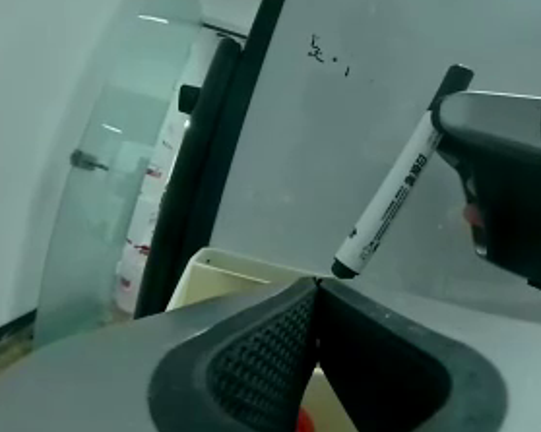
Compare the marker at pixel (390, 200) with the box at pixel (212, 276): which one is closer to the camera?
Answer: The marker.
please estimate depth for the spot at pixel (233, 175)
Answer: 24.1 cm.
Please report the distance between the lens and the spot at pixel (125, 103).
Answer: 181.9 cm.
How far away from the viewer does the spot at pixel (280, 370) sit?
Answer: 9.6 cm.
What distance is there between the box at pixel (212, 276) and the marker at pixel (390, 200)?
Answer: 11.6 cm.
